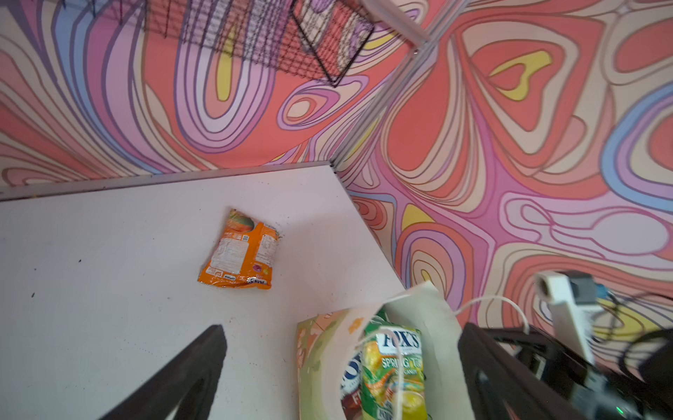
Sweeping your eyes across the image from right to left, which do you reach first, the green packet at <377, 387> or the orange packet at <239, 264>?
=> the green packet
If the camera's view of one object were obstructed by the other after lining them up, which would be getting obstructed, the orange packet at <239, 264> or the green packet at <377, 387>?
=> the orange packet
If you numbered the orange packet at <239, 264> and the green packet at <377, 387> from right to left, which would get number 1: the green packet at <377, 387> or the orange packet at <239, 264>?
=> the green packet
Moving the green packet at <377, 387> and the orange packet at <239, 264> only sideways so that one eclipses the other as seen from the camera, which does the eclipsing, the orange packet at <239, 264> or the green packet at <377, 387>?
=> the green packet
